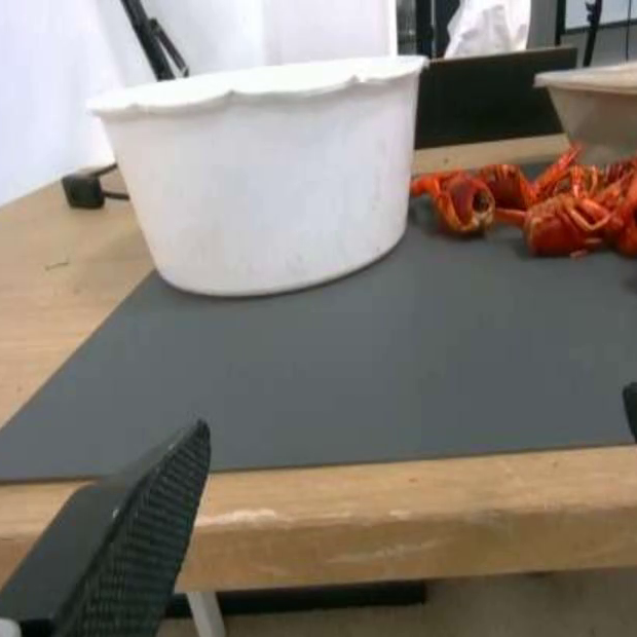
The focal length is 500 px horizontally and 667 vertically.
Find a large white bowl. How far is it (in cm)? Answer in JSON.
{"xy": [269, 174], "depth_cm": 27.0}
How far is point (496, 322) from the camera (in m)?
0.255
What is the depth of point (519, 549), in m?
0.162
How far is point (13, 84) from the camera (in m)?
0.735
